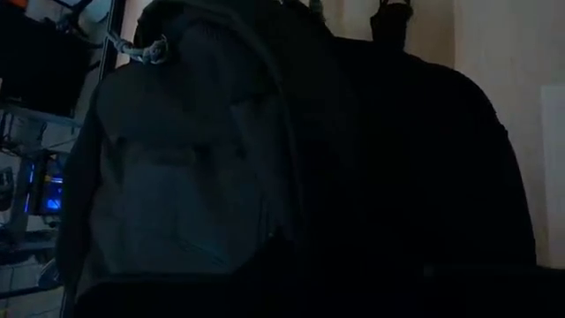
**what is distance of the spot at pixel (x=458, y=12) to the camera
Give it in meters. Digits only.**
0.212

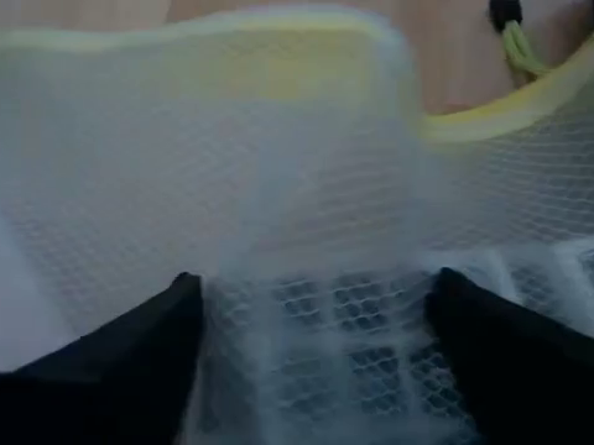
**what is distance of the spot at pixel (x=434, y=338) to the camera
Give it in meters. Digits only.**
0.103

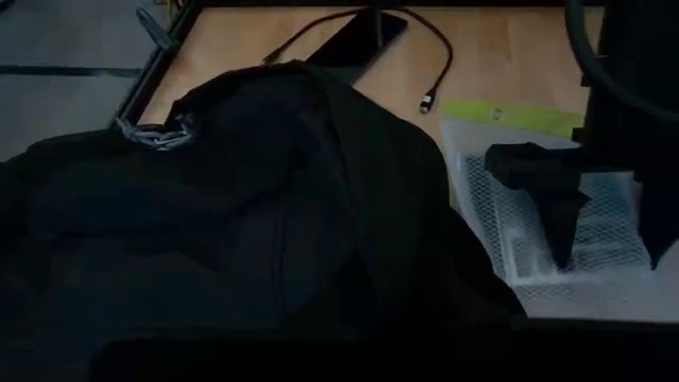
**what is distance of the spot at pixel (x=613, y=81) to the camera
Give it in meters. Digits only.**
0.211

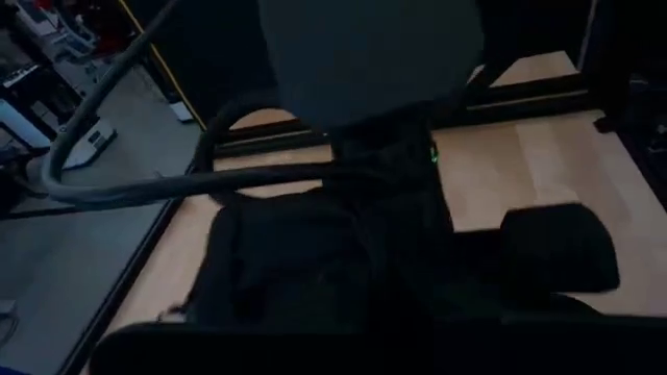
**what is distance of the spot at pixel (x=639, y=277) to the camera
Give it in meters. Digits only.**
0.337

